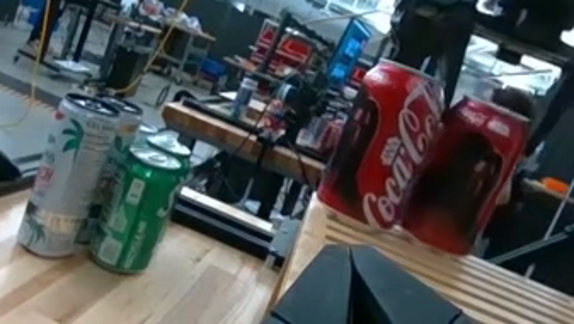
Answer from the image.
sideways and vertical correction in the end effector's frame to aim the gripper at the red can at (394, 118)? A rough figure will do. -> 6 cm right and 5 cm down
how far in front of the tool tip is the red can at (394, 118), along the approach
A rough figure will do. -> About 31 cm
